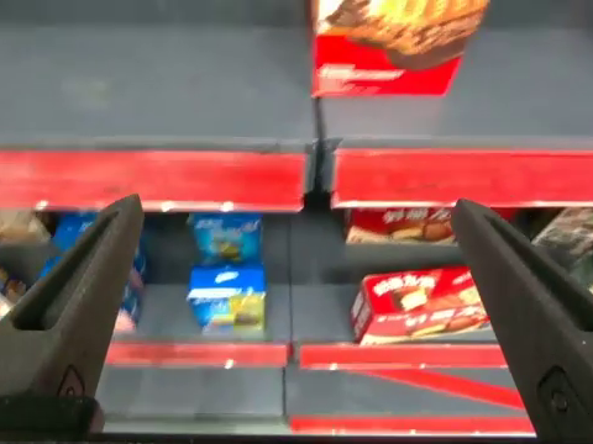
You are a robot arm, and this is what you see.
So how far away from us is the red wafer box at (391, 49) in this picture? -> Roughly 26.8 centimetres.
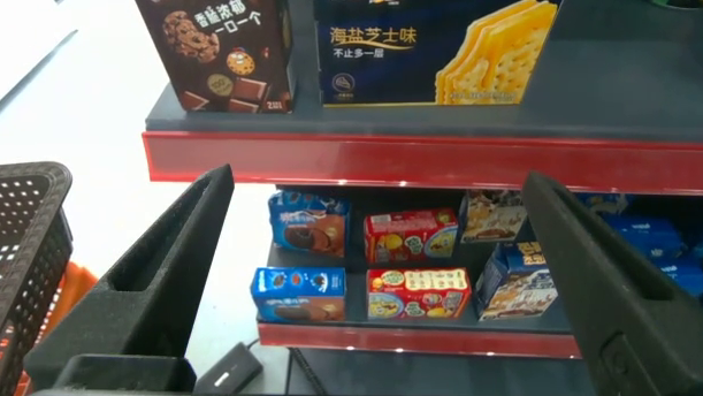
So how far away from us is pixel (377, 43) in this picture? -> Roughly 26.3 centimetres.
